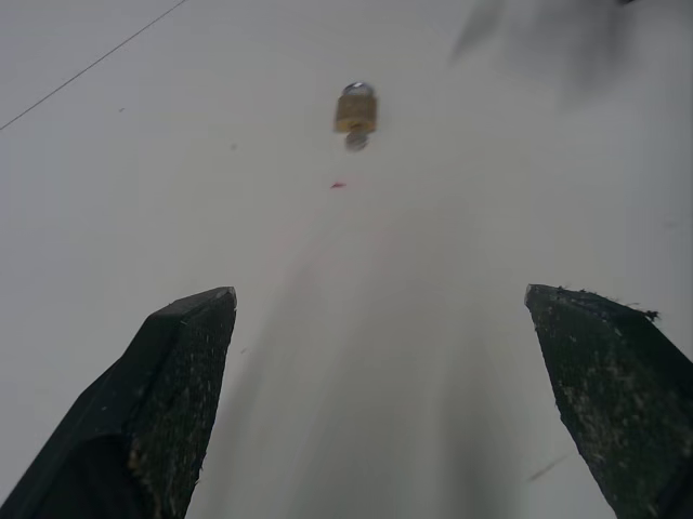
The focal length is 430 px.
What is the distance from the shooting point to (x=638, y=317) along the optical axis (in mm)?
73

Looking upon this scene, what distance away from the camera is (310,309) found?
0.184 meters

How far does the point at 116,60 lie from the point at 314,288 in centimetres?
26.1

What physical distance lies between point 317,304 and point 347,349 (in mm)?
25

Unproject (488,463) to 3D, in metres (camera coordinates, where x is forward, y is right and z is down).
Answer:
(0.143, 0.048, 0.069)

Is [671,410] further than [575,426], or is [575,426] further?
[575,426]

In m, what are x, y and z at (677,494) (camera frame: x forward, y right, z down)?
(0.061, 0.047, 0.034)

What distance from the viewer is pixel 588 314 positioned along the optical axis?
0.077 m

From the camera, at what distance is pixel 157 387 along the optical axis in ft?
0.205

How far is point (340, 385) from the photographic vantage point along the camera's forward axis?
163 mm

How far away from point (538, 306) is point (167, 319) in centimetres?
7.9

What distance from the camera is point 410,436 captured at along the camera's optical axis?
152 mm

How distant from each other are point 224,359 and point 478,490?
10.0 cm

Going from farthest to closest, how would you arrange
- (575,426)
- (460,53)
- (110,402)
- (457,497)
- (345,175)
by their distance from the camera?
(460,53) > (345,175) > (457,497) > (575,426) > (110,402)

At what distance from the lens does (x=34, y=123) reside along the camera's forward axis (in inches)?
10.71

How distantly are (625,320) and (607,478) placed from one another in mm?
27

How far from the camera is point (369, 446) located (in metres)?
0.150

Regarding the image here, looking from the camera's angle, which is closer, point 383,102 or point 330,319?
point 330,319

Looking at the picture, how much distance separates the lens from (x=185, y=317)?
0.246ft

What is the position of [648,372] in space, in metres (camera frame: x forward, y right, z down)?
(0.063, 0.045, 0.017)

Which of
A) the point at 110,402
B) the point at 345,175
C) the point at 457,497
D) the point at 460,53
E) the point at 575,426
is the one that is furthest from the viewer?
the point at 460,53

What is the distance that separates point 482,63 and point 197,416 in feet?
0.971

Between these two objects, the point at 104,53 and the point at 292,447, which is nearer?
the point at 292,447
